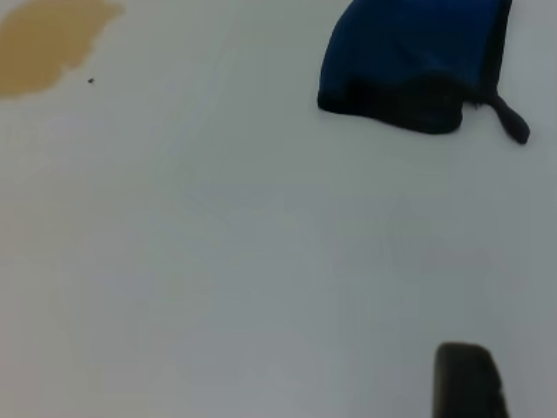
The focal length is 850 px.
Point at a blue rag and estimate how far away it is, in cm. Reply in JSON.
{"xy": [415, 71], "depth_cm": 59.3}
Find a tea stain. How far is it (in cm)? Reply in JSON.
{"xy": [37, 42], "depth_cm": 61.6}
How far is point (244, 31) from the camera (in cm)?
62.2
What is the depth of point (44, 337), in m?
0.496
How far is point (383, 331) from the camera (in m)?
0.497
